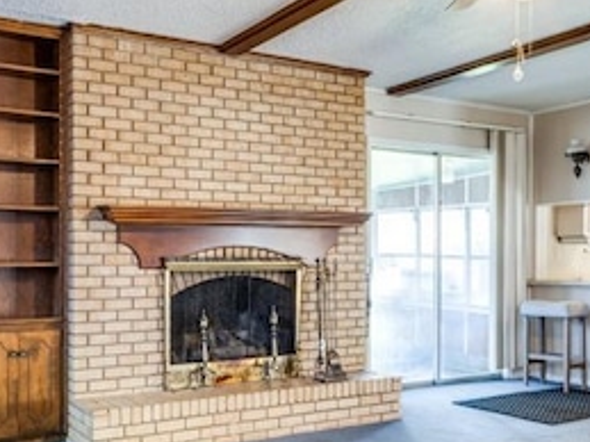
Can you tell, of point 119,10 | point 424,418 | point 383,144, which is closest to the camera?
point 119,10

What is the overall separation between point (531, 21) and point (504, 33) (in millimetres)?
219

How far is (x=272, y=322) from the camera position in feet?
16.7

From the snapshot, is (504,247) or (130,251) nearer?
(130,251)

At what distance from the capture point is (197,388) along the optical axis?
4634 mm

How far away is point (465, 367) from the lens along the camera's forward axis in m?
6.93

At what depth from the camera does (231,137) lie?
5.05 metres

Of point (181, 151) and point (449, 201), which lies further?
point (449, 201)

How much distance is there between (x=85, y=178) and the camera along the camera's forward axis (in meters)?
4.40

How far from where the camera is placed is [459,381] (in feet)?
21.8

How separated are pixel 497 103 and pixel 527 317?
2012 mm

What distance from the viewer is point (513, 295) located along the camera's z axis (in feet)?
23.0

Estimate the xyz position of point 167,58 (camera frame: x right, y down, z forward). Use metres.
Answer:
(-0.86, -1.07, 4.78)

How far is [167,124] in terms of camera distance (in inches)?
187

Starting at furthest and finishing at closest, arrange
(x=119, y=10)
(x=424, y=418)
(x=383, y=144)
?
(x=383, y=144) > (x=424, y=418) > (x=119, y=10)

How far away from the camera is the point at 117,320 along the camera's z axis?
4.41m

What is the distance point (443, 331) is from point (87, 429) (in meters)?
3.83

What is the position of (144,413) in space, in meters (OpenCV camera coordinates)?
(-0.88, 1.12, 4.04)

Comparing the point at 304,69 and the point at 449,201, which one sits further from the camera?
the point at 449,201

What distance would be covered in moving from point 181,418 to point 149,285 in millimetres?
887

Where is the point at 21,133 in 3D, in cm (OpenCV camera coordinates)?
(-176, -56, 452)

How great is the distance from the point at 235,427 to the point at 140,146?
1.88 meters

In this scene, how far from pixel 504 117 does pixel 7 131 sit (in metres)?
4.69
